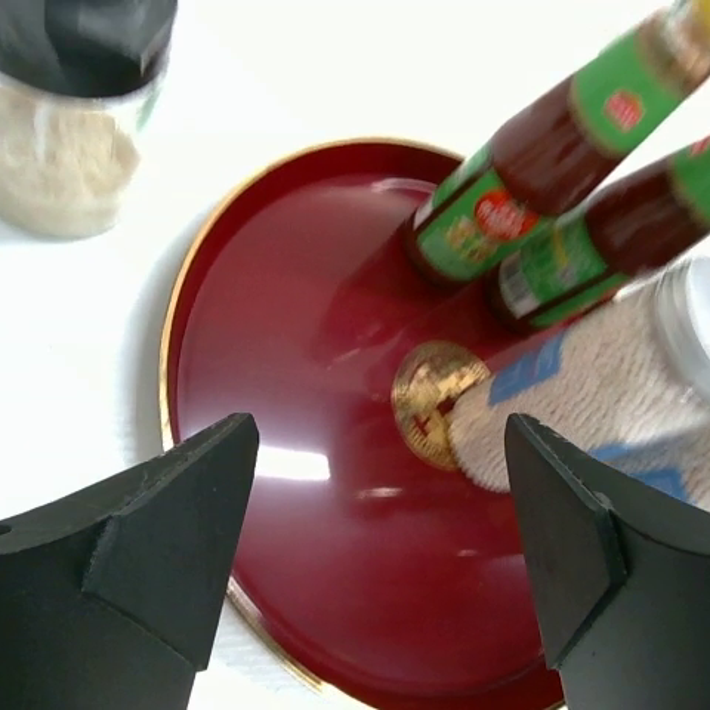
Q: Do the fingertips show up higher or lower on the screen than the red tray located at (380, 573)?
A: higher
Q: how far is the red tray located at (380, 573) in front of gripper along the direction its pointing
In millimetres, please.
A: 11 mm
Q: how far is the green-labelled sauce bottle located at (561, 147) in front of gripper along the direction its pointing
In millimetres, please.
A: 138 mm
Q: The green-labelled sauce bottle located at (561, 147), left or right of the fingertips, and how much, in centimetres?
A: 7.3 cm right
